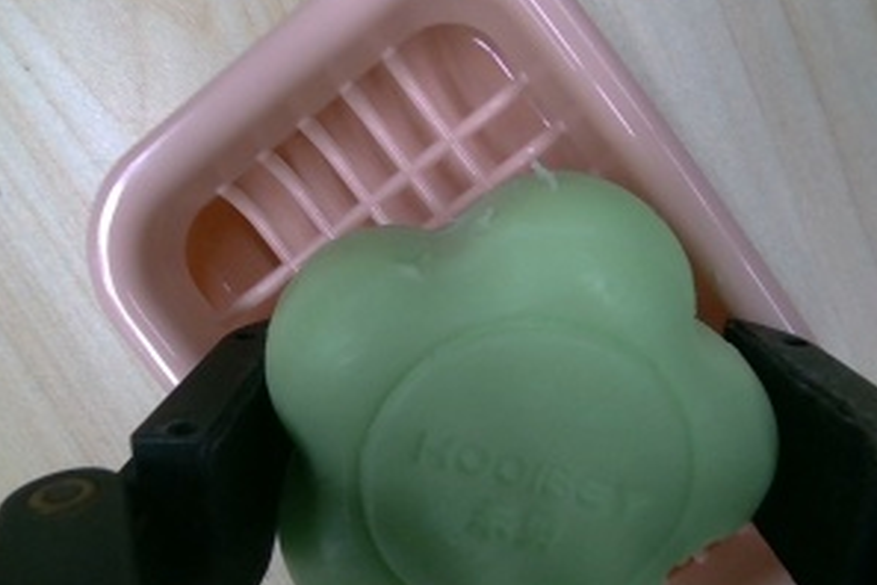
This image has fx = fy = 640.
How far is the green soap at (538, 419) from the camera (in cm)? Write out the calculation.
Real size: about 5.3 cm
Edges: (294, 439), (765, 402)
Apparent size = sqrt((765 - 294)^2 + (439 - 402)^2) = 472 px
Distance from the camera = focal length * real size / apparent size = 640 * 5.3 / 472 = 7.2 cm
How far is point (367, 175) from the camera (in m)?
0.120
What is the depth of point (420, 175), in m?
0.119
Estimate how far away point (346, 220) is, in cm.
12.0
